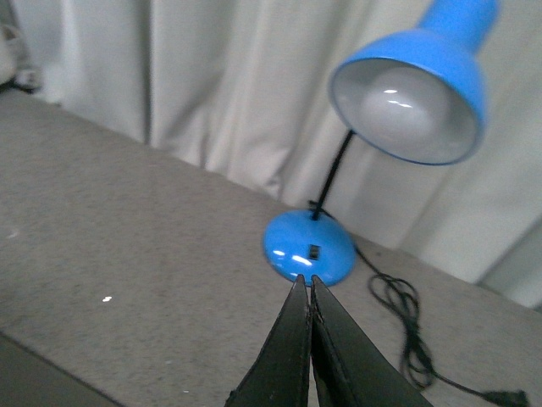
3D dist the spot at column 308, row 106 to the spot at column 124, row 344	378 mm
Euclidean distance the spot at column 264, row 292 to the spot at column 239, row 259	64 mm
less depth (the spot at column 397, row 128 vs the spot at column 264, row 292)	the spot at column 397, row 128
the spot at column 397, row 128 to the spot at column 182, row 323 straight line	317 mm
